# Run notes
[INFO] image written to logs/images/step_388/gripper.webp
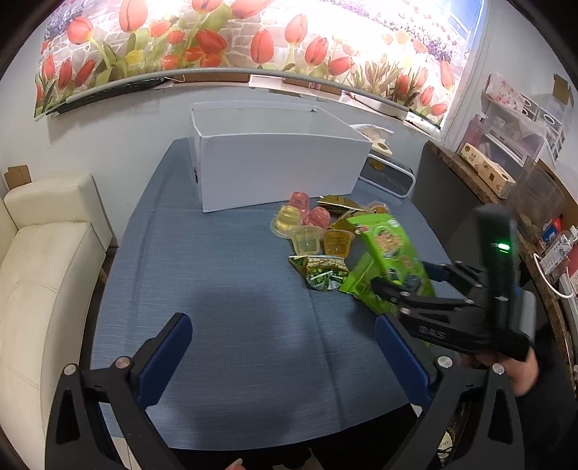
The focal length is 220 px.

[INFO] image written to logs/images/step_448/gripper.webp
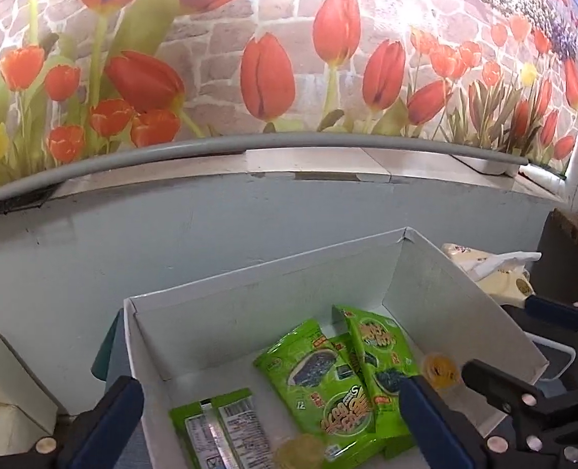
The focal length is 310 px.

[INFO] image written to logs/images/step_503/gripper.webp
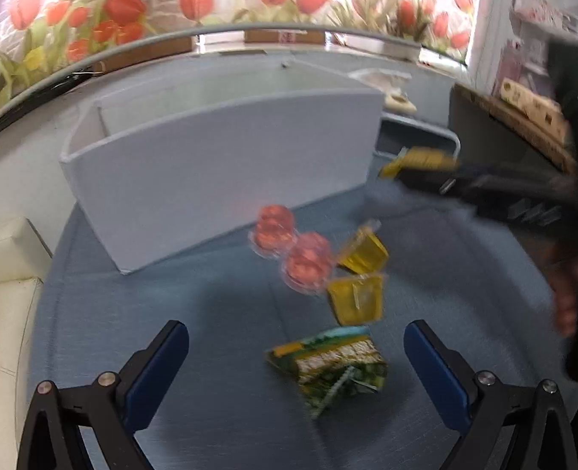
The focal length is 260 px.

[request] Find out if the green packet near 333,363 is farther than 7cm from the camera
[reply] Yep.
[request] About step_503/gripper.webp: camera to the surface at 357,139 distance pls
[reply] Approximately 24.8cm.
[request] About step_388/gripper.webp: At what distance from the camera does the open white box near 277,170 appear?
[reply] Approximately 30.9cm.
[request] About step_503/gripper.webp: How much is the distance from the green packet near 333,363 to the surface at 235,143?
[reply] Approximately 16.0cm.
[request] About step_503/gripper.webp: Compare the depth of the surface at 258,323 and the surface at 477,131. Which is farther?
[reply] The surface at 477,131.
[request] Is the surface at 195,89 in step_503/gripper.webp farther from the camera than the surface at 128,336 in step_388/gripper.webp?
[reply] Yep.
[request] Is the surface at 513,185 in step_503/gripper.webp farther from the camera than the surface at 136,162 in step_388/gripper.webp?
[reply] Nope.
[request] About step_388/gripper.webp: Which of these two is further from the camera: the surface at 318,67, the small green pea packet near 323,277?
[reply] The surface at 318,67.
